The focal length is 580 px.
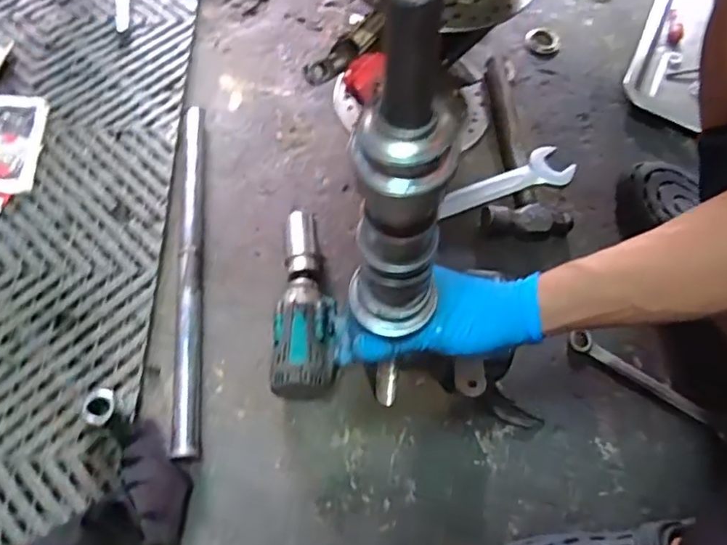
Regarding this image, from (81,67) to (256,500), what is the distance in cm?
61.6

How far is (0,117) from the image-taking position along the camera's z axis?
27.91 inches

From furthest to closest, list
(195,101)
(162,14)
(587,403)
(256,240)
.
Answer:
(162,14)
(195,101)
(256,240)
(587,403)

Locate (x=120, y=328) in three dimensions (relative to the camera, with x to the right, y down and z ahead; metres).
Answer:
(-0.264, 0.061, 0.619)

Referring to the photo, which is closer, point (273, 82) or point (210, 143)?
point (210, 143)

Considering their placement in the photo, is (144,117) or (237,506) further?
(144,117)

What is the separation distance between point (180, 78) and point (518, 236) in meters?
0.496

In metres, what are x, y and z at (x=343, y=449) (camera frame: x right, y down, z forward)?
(-0.021, 0.182, 0.594)

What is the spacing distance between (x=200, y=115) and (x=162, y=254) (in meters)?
0.197

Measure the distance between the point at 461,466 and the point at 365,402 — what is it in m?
0.116

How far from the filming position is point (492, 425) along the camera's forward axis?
618 mm

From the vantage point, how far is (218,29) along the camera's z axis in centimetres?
84.9

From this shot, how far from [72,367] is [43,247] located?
0.153 meters

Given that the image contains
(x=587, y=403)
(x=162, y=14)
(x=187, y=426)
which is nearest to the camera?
(x=187, y=426)

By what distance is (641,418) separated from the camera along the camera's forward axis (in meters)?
0.630

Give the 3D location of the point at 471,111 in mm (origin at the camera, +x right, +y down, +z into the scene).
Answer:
(149, -223, 807)

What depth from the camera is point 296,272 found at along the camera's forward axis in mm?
636

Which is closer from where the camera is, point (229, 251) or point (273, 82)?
point (229, 251)

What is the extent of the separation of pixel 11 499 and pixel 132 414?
0.128 meters

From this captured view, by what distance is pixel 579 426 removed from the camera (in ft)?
2.050

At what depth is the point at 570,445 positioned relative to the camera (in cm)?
61.7

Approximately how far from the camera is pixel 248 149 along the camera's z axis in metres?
0.754

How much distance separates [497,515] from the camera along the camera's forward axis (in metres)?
0.579
